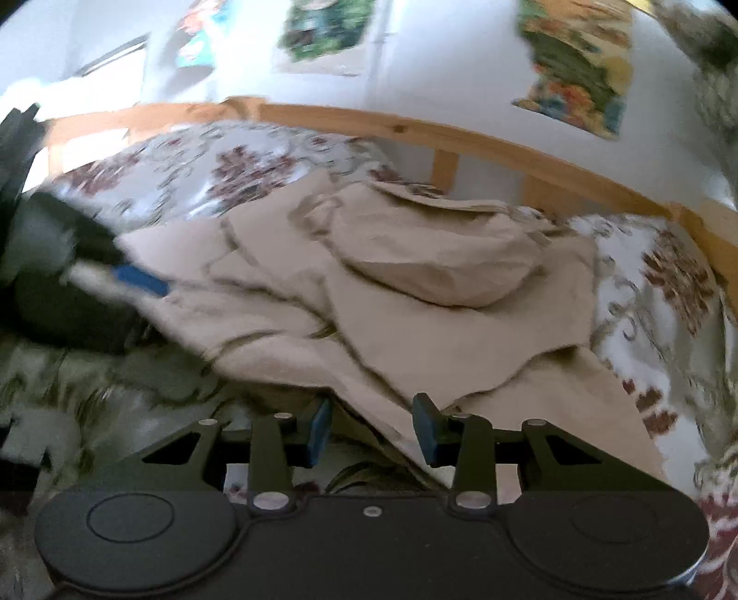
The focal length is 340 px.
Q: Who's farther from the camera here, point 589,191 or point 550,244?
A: point 589,191
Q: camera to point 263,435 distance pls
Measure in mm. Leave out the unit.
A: 79
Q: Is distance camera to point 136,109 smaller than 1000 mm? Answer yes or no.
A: yes
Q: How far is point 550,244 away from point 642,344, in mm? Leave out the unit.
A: 185
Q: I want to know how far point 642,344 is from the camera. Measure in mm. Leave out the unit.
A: 287
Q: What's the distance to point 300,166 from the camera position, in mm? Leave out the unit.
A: 565
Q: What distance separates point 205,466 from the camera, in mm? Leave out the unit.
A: 64
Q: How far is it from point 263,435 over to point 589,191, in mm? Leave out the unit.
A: 680
